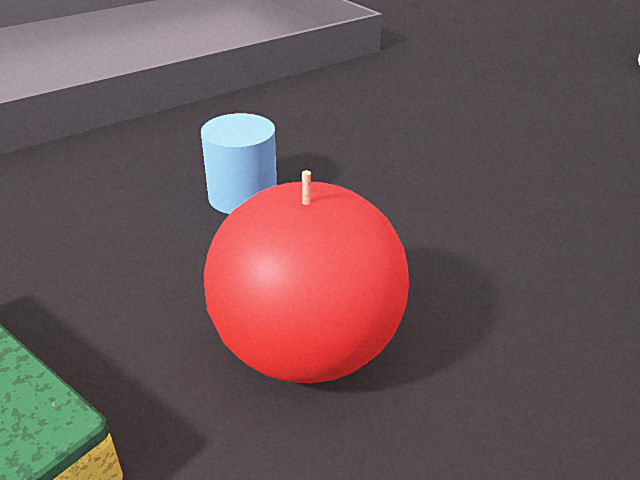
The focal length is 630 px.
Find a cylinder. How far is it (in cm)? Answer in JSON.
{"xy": [238, 159], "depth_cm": 27.0}
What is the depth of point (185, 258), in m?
0.262
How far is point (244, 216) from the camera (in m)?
0.188
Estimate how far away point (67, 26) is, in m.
0.486
